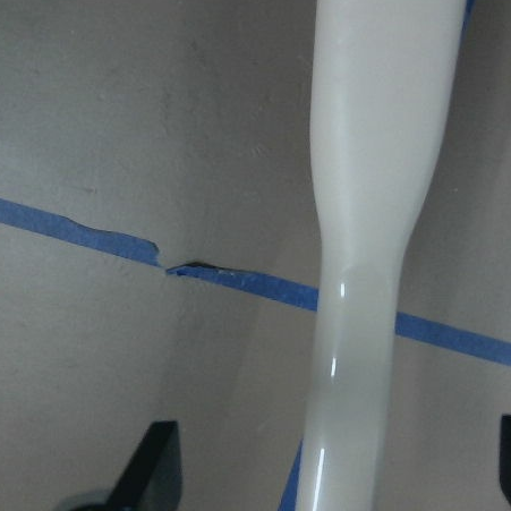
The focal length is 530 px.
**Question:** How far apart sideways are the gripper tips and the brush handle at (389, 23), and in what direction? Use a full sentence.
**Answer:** Seen from the wrist camera, the brush handle at (389, 23) is offset from the fingertips by 1.2 cm right.

